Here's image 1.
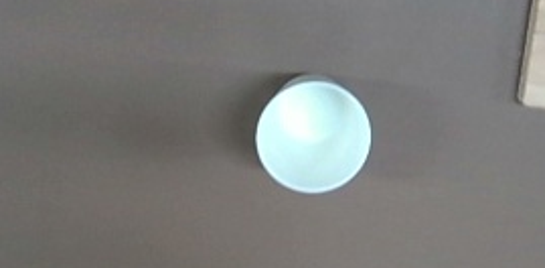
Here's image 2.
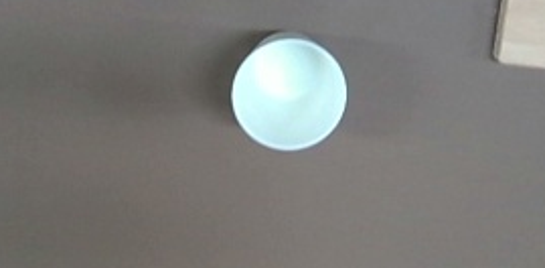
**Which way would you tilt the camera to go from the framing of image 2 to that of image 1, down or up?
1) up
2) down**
1

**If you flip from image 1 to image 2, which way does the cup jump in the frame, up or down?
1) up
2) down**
1

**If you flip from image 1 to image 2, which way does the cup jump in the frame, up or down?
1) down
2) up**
2

